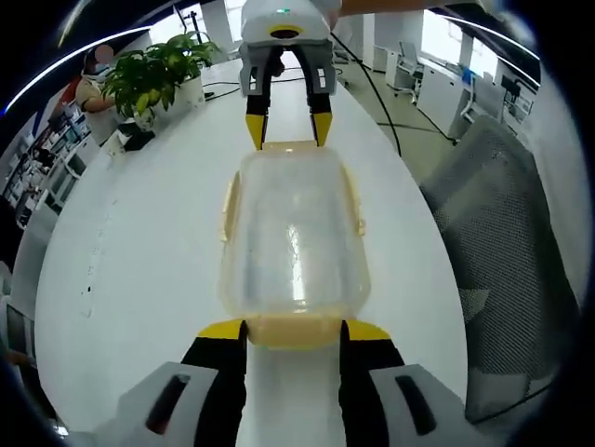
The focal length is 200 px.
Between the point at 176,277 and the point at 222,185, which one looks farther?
the point at 222,185

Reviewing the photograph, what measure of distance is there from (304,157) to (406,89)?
3524mm

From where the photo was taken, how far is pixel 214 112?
0.457 meters

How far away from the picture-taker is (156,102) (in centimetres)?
36.7

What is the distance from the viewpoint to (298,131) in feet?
1.150

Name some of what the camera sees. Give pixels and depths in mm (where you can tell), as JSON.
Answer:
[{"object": "potted green plant", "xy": [153, 84]}, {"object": "container", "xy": [292, 205]}, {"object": "white table", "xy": [139, 271], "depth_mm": 218}, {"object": "grey mesh chair", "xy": [507, 243]}]

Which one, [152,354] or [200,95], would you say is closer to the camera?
[152,354]

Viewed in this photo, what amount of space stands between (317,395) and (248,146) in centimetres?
38.5

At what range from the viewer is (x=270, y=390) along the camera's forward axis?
14.4 cm

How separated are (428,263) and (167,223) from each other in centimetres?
36.7

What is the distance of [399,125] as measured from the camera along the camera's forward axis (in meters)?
1.765

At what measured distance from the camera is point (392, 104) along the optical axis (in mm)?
2070

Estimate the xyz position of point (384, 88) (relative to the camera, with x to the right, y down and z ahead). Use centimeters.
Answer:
(151.2, -237.8, 242.3)

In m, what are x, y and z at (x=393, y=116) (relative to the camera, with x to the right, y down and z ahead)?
(1.202, -1.375, 1.877)

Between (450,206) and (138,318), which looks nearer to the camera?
(138,318)

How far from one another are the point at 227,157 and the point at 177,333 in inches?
11.48

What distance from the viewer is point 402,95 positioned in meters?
2.304

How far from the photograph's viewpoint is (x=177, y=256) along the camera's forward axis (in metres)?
0.228
